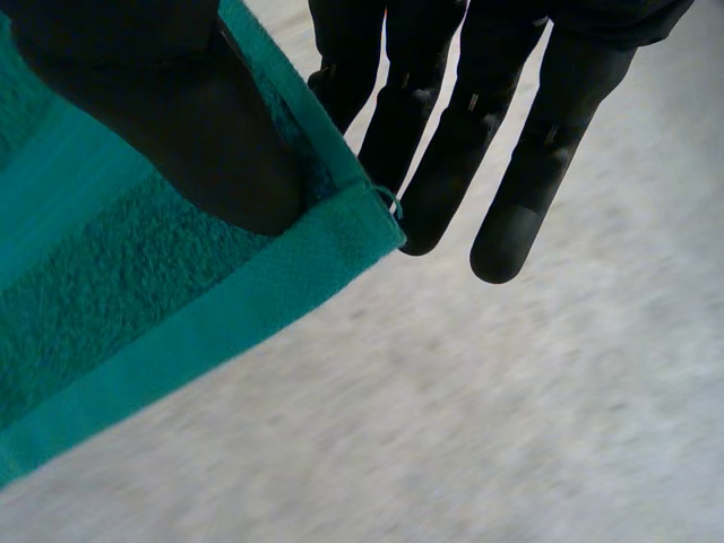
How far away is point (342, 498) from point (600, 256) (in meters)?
0.539

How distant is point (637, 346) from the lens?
0.695 metres

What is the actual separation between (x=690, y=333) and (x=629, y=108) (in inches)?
16.66

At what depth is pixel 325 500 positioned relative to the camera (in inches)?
19.29

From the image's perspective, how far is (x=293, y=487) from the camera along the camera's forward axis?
48.2 cm

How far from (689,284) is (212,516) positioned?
2.713 ft

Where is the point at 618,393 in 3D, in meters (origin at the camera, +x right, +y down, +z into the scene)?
(0.389, 0.188, 0.661)

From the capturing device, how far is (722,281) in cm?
80.4

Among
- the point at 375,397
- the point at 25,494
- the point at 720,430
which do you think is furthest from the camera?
the point at 720,430

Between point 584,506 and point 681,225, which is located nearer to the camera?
point 584,506

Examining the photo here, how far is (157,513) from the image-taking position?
43.7cm

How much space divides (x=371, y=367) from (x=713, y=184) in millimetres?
802

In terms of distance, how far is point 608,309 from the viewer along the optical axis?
2.274ft

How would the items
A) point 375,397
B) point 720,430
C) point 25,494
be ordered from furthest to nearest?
1. point 720,430
2. point 375,397
3. point 25,494

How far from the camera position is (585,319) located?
2.207ft

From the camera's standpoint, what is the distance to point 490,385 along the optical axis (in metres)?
0.591

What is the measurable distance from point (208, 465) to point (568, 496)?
467 millimetres

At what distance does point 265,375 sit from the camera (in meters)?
0.501

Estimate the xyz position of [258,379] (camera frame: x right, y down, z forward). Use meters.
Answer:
(-0.111, 0.125, 0.498)

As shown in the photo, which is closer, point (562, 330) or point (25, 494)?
point (25, 494)

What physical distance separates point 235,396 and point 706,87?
111.0 cm

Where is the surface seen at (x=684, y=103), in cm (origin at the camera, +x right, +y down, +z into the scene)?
(66.4, -33.4, 89.6)

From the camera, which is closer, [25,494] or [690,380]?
[25,494]
